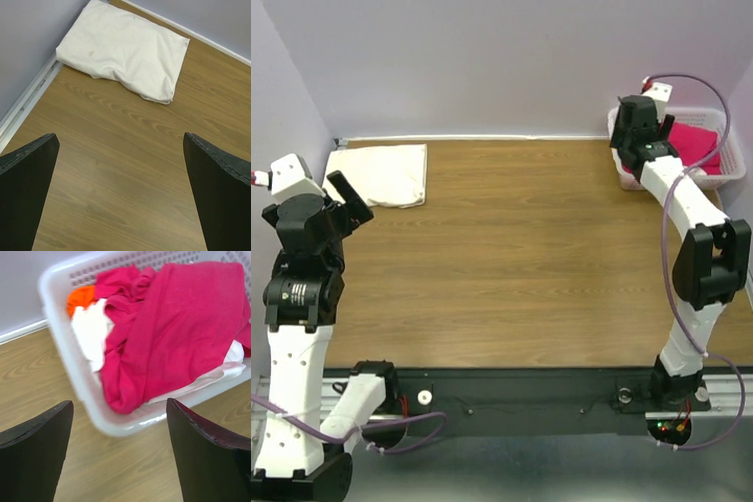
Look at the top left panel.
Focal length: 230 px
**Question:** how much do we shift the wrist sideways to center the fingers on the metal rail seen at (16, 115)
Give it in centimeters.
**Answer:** Around 23.3 centimeters to the left.

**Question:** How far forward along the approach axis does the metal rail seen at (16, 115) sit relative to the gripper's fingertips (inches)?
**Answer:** It's 8.7 inches.

